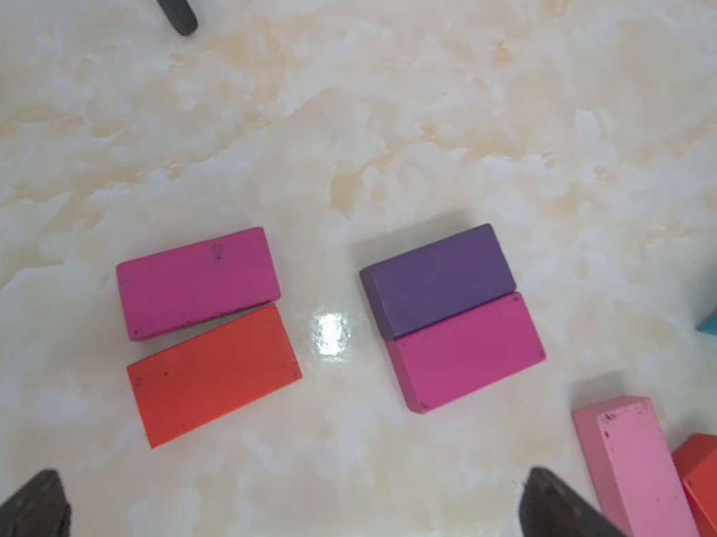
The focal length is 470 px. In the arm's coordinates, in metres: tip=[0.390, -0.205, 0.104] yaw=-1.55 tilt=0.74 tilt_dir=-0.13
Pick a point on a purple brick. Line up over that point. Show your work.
Purple brick: at (437, 278)
Going straight down, the gripper lands at: (263, 434)
Offset right in the image ≈ 0.070 m
Offset up in the image ≈ 0.058 m
Image right, in the arm's axes = (cos(yaw), sin(yaw)) = (cos(-1.55), sin(-1.55)) = (0.021, -1.000)
Image up, in the arm's axes = (-sin(yaw), cos(yaw)) = (1.000, 0.021)
Move = offset right * image right + offset up * image up = 0.070 * (0.021, -1.000) + 0.058 * (1.000, 0.021) = (0.059, -0.069) m
Target = tip + move = (0.390, -0.205) + (0.059, -0.069) = (0.449, -0.274) m
Length of the move = sqrt(0.059^2 + (-0.069)^2) = 0.091 m
Lined up before moving (within 0.02 m)? 0.091 >= 0.02, so no
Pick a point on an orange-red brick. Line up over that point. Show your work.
Orange-red brick: at (214, 376)
Going straight down, the gripper lands at: (263, 434)
Offset right in the image ≈ -0.020 m
Offset up in the image ≈ 0.021 m
Image right, in the arm's axes = (cos(yaw), sin(yaw)) = (cos(-1.55), sin(-1.55)) = (0.021, -1.000)
Image up, in the arm's axes = (-sin(yaw), cos(yaw)) = (1.000, 0.021)
Move = offset right * image right + offset up * image up = -0.020 * (0.021, -1.000) + 0.021 * (1.000, 0.021) = (0.021, 0.020) m
Target = tip + move = (0.390, -0.205) + (0.021, 0.020) = (0.411, -0.185) m
Length of the move = sqrt(0.021^2 + 0.020^2) = 0.029 m
Lined up before moving (within 0.02 m)? 0.029 >= 0.02, so no
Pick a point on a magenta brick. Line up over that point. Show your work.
Magenta brick: at (198, 283)
Going straight down, the gripper lands at: (263, 434)
Offset right in the image ≈ -0.027 m
Offset up in the image ≈ 0.054 m
Image right, in the arm's axes = (cos(yaw), sin(yaw)) = (cos(-1.55), sin(-1.55)) = (0.021, -1.000)
Image up, in the arm's axes = (-sin(yaw), cos(yaw)) = (1.000, 0.021)
Move = offset right * image right + offset up * image up = -0.027 * (0.021, -1.000) + 0.054 * (1.000, 0.021) = (0.053, 0.028) m
Target = tip + move = (0.390, -0.205) + (0.053, 0.028) = (0.443, -0.177) m
Length of the move = sqrt(0.053^2 + 0.028^2) = 0.060 m
Lined up before moving (within 0.02 m)? 0.060 >= 0.02, so no
